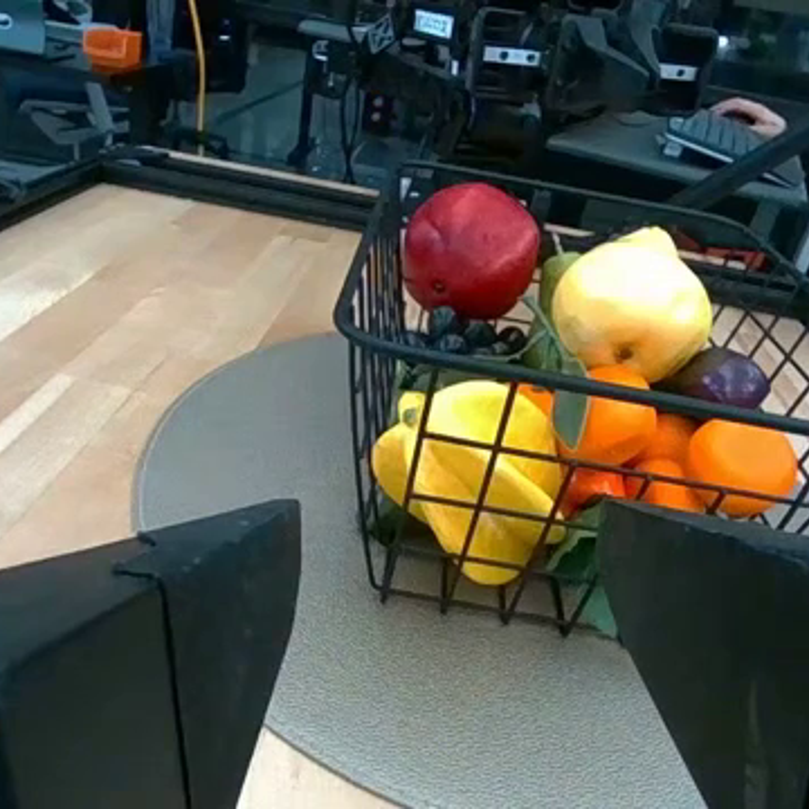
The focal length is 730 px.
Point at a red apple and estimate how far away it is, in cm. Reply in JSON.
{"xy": [473, 237], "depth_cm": 43.7}
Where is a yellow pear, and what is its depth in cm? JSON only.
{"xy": [632, 302], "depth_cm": 35.0}
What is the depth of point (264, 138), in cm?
350.0
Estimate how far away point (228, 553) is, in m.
0.076
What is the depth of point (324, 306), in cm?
63.3
